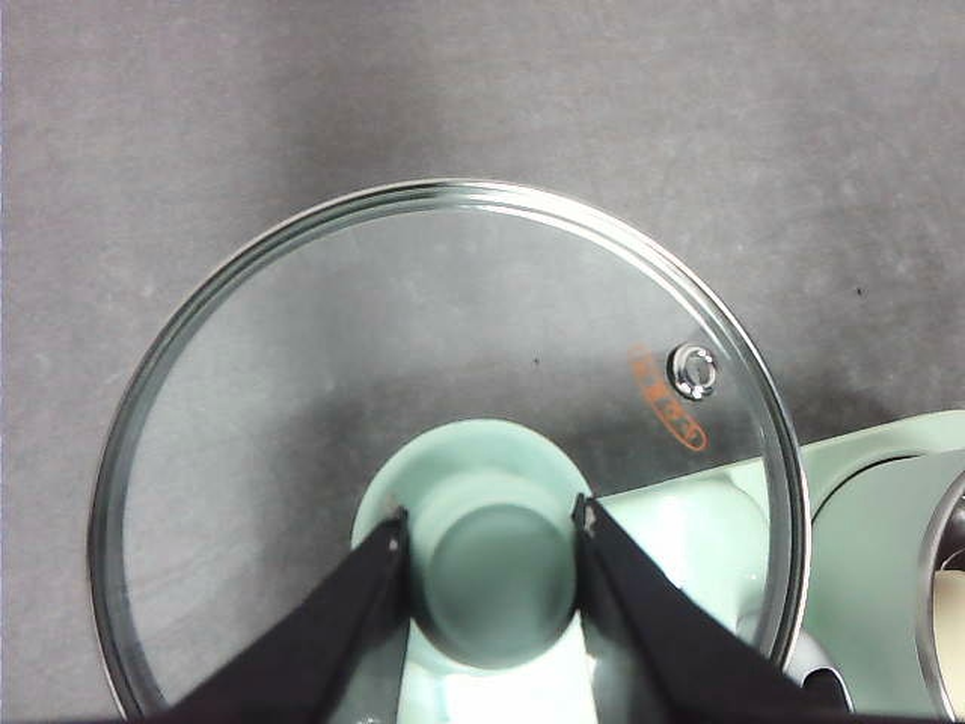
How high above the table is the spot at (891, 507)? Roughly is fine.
0.11 metres
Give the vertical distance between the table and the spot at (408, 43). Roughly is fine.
0.00 metres
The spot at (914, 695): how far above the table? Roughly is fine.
0.13 metres
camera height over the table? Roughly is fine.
0.39 metres
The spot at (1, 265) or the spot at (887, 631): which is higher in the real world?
The spot at (887, 631)
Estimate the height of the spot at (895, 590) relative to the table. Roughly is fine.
0.13 metres
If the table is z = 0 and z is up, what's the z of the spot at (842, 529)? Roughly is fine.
0.08 metres
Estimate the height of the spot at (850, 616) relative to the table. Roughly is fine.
0.09 metres
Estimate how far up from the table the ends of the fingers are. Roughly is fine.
0.27 metres
